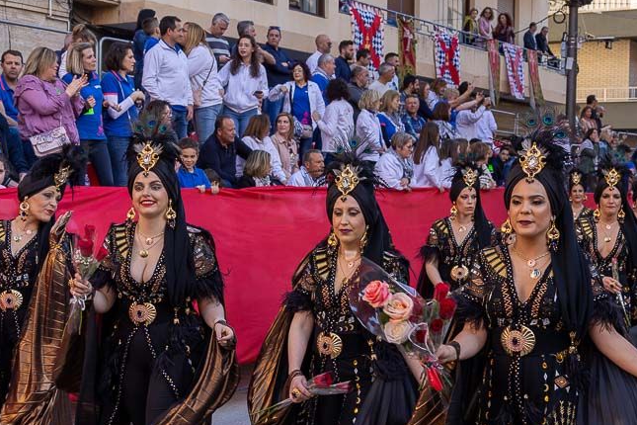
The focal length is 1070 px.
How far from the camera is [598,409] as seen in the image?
14.1 feet

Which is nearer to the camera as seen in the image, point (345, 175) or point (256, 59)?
point (345, 175)

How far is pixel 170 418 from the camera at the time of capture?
517 centimetres

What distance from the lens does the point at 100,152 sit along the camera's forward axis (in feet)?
35.0

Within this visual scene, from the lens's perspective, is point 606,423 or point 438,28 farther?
point 438,28

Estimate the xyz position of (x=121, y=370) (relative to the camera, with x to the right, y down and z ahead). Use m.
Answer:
(-0.98, 0.79, 5.40)

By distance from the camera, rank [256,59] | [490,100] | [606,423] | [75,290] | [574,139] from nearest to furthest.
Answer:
1. [606,423]
2. [75,290]
3. [256,59]
4. [574,139]
5. [490,100]

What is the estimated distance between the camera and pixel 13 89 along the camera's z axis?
10.2 m

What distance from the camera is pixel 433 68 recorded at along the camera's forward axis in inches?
863

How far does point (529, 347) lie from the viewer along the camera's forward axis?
441 cm

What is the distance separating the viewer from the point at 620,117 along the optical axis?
3561 centimetres

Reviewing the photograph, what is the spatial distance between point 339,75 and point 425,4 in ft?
28.2

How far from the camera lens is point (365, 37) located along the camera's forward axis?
1953 cm

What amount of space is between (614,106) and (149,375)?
107 feet

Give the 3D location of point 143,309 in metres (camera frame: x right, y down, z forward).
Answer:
(-0.87, 0.49, 5.37)

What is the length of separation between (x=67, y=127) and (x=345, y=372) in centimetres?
573

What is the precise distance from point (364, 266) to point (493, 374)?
0.72 m

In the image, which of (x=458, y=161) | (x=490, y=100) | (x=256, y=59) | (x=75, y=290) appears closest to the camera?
(x=75, y=290)

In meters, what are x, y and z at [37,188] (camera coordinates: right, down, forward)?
(-1.63, -0.14, 6.35)

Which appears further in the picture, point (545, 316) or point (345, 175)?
point (345, 175)

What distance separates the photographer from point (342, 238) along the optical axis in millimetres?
5295

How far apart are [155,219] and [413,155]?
26.1 ft

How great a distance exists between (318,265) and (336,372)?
0.54 meters
